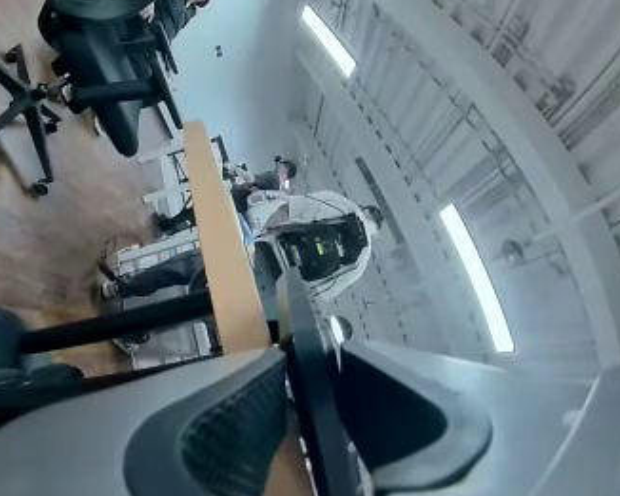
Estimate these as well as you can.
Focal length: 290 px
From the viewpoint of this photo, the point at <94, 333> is 0.71 m away.
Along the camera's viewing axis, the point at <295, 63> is 4.63 m out.
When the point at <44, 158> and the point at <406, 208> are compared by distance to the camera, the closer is the point at <44, 158>.
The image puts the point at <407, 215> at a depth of 3.86 m.
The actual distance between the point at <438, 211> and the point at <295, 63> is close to 3.48 m.
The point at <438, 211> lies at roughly 3.56 m from the camera.
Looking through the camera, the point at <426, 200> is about 3.69 m away.
